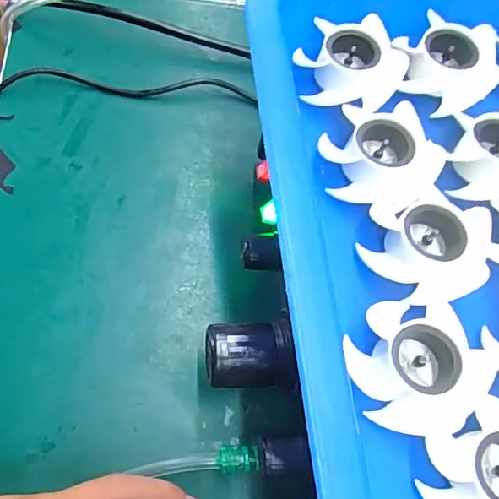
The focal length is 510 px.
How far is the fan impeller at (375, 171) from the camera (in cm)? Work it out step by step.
Edges: (328, 194), (417, 114)
Real size ≈ 4.7 cm
Size in pixels = √((417 − 328)² + (194 − 114)²) = 120 px
Depth = focal length × real size ÷ size in pixels = 510 × 4.7 ÷ 120 = 20.0 cm
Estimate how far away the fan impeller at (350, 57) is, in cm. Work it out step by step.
Edges: (292, 60), (409, 60)
Real size ≈ 4.9 cm
Size in pixels = 409 − 292 = 117 px
Depth = focal length × real size ÷ size in pixels = 510 × 4.9 ÷ 117 = 21.4 cm
